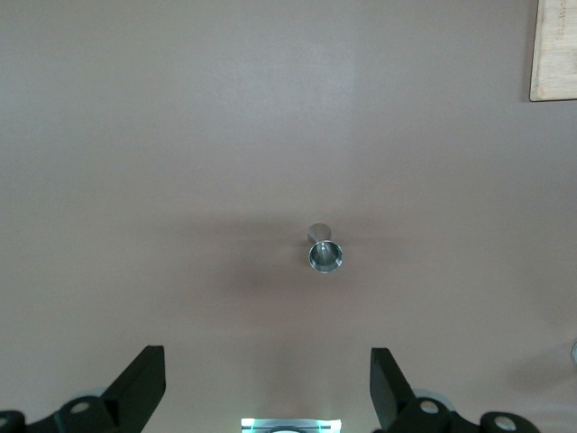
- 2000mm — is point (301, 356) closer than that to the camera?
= yes
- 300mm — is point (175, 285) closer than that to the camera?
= no
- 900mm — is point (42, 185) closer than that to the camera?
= yes
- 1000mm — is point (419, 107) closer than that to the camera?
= yes
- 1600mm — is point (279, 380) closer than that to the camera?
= yes
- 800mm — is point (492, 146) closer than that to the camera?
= yes
